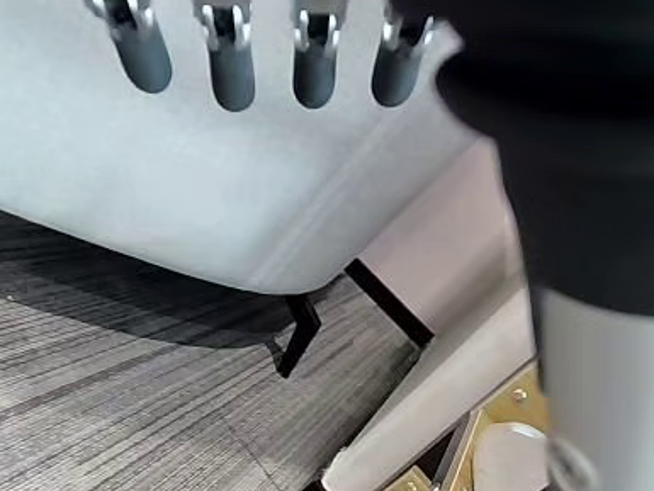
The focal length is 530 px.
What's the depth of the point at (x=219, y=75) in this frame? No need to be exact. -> Roughly 17 cm.
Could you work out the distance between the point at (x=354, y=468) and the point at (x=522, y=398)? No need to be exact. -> Roughly 25 cm.
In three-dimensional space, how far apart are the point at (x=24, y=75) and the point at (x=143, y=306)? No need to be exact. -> Roughly 37 cm.
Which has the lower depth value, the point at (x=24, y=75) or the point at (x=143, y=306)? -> The point at (x=24, y=75).
